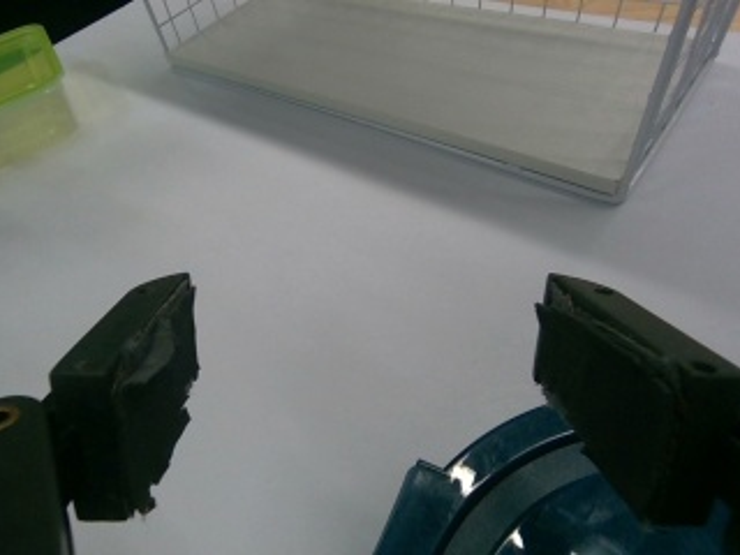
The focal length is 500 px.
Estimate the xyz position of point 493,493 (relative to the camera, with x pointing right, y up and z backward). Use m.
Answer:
(0.032, -0.057, -0.135)

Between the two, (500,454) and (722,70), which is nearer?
(500,454)

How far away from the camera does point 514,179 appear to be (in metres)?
0.302

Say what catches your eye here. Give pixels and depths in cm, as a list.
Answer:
- blue spool (479, 505): 13.3 cm

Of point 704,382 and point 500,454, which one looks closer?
point 704,382

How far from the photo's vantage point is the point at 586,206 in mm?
281

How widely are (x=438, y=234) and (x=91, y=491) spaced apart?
23.5 centimetres

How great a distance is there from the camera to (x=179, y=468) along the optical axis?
8.28 inches

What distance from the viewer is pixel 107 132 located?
389 millimetres

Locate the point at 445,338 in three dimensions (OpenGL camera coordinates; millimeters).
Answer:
(34, -29, -239)

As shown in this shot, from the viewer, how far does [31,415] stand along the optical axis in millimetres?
60

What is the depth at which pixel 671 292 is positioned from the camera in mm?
243

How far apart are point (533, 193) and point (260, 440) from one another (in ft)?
0.652

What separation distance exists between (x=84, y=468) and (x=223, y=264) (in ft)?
0.749

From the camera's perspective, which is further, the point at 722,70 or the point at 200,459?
the point at 722,70

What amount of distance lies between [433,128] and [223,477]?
233 mm

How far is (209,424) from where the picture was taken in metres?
0.223

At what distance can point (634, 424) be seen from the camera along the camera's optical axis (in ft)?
0.241
